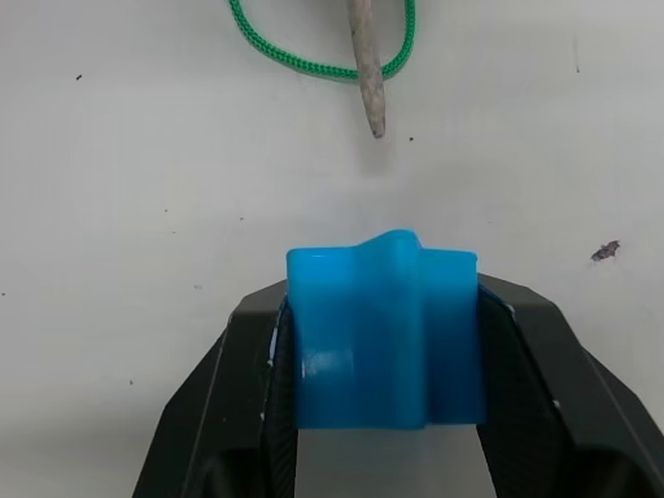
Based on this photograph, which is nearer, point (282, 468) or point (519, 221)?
point (282, 468)

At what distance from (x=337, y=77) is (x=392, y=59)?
0.044ft

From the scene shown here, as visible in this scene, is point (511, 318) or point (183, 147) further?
point (183, 147)

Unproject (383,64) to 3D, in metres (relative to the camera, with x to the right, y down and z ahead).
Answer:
(0.012, -0.043, 0.118)

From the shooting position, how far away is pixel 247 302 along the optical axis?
8.2cm

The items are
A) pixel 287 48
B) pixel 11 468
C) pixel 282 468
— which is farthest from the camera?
pixel 287 48

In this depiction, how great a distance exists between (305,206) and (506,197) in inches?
1.70

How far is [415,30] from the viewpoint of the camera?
120mm

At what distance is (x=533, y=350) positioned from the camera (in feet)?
0.22

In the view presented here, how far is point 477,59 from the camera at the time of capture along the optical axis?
0.391 feet

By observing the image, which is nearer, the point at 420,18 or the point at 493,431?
the point at 493,431

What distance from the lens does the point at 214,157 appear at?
0.11 meters

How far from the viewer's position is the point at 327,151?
111 millimetres

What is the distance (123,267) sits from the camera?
102 millimetres

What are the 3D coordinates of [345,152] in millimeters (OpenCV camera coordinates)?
(3, -21, 111)

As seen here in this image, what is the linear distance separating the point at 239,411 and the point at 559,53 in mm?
111

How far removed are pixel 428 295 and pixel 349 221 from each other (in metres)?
0.03

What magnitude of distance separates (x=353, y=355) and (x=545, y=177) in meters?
0.06

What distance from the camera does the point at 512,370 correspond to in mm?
69

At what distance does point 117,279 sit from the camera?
0.333 ft

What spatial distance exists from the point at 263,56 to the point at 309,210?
0.04 metres

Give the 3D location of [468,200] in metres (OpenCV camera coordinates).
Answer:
(0.029, -0.010, 0.109)

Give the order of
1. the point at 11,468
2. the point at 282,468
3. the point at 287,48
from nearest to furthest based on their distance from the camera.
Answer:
the point at 282,468, the point at 11,468, the point at 287,48
